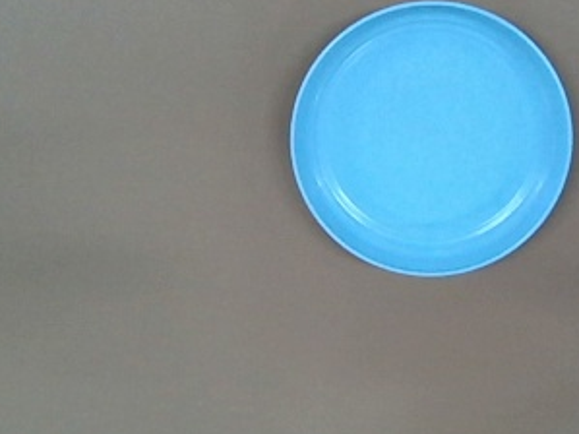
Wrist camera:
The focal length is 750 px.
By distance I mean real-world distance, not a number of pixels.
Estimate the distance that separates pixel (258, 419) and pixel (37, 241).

23 centimeters

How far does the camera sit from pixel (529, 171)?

53 centimeters

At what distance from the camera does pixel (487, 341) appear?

59 centimeters

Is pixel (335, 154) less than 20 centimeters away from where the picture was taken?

No

